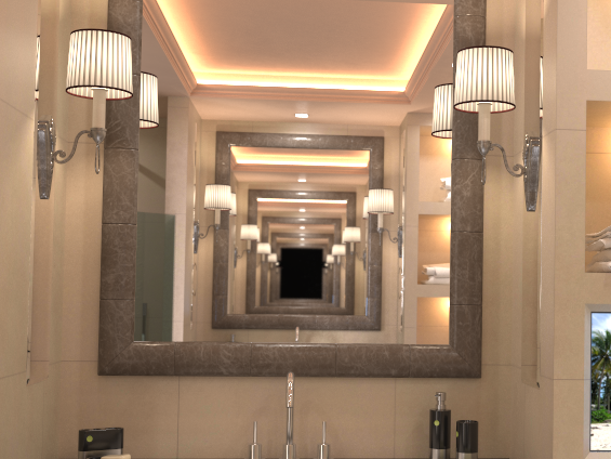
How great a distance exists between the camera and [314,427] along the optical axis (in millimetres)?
2856

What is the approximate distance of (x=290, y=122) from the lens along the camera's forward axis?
290cm

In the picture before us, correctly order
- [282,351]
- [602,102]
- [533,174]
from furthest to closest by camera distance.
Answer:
[282,351] > [533,174] > [602,102]

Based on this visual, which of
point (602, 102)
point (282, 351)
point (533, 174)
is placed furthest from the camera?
point (282, 351)

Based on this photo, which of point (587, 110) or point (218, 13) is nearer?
point (587, 110)

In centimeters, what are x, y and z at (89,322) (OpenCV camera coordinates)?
(-63, 27, 287)

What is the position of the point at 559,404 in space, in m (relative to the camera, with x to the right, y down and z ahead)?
(0.64, 0.44, 2.37)

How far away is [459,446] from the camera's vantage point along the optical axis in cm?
266

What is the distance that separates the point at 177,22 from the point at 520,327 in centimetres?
136

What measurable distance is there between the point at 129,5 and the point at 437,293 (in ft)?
4.08

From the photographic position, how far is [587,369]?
239 centimetres

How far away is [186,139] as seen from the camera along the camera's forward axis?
2.89 meters

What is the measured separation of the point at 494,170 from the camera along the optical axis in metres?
2.91

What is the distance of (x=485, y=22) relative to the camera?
2911 mm

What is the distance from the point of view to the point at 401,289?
2.86m

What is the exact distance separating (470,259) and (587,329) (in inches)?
21.1

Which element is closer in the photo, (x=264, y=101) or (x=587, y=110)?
(x=587, y=110)

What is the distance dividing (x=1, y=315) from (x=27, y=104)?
55cm

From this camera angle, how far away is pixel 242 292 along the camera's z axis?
2863mm

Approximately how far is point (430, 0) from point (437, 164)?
0.50 m

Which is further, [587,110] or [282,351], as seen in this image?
[282,351]

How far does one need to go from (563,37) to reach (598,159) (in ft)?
1.65

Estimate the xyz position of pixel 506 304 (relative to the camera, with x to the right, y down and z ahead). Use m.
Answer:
(0.61, 0.23, 2.88)
